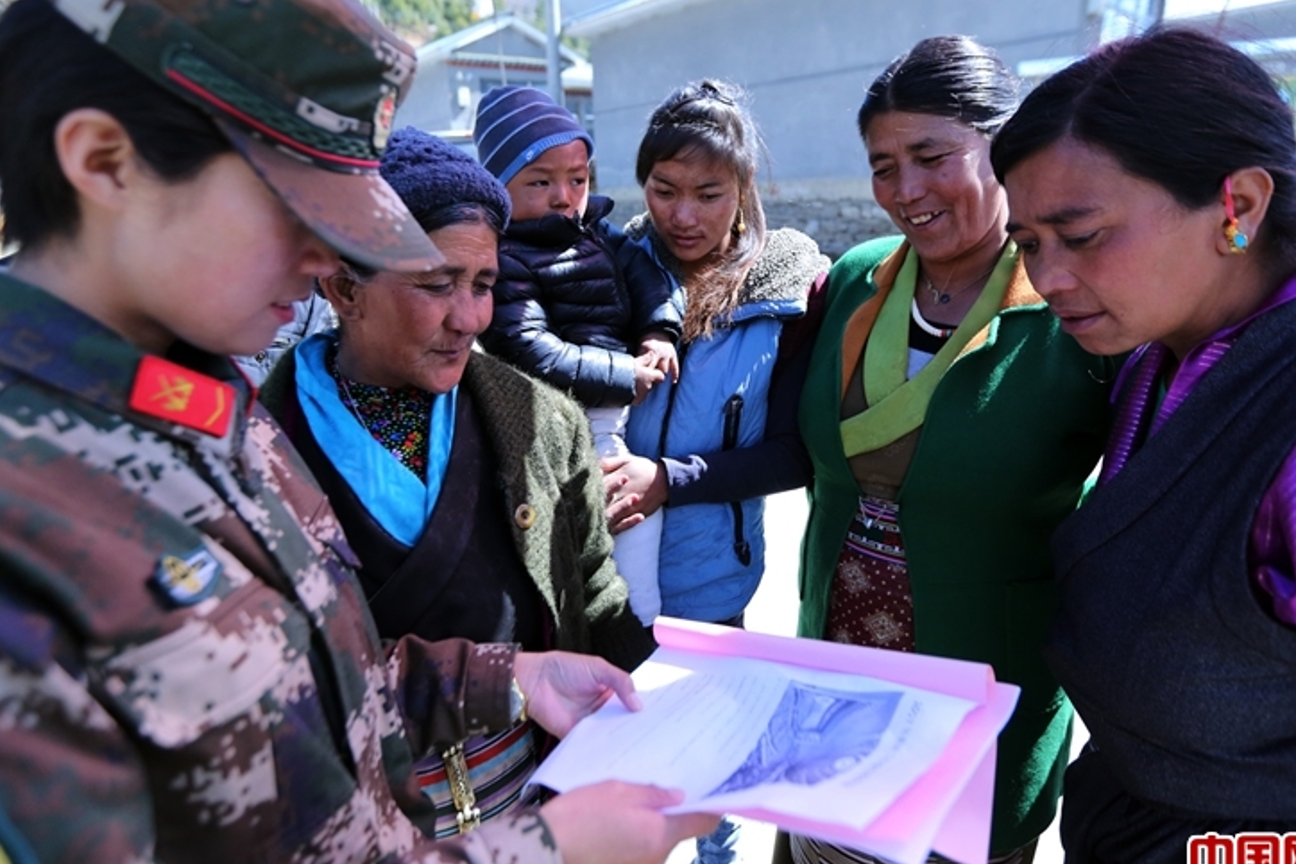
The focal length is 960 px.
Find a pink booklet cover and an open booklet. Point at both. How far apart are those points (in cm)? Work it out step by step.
Pink booklet cover: at (938, 789), depth ≈ 59.4 cm
Open booklet: at (806, 741), depth ≈ 65.1 cm
Gap across the image ≈ 7.3 cm
Depth gap = 65.1 - 59.4 = 5.7 cm
Total distance = √(gap across the image² + depth gap²) = √(7.3² + 5.7²) = 9.3 cm
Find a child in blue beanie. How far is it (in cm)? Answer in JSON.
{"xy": [577, 292], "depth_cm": 110.5}
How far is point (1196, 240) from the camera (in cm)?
70.8
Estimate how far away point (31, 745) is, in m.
0.415
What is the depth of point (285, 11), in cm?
48.9
